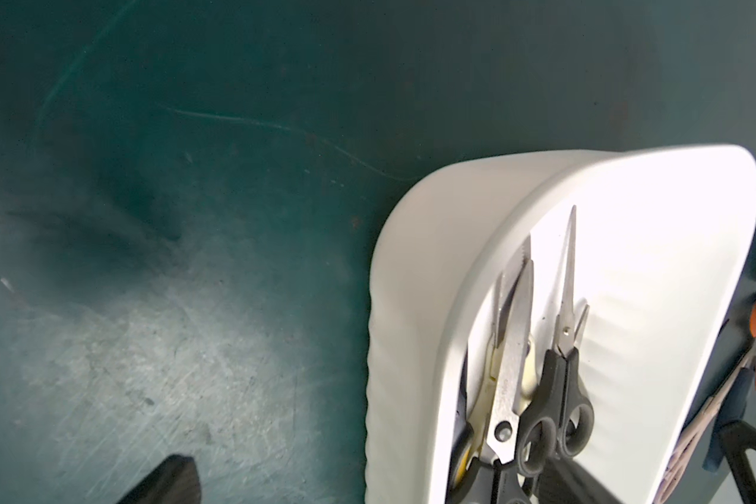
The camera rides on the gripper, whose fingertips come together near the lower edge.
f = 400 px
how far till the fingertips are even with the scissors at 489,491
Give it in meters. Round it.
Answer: approximately 0.07 m
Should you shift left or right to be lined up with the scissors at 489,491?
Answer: right
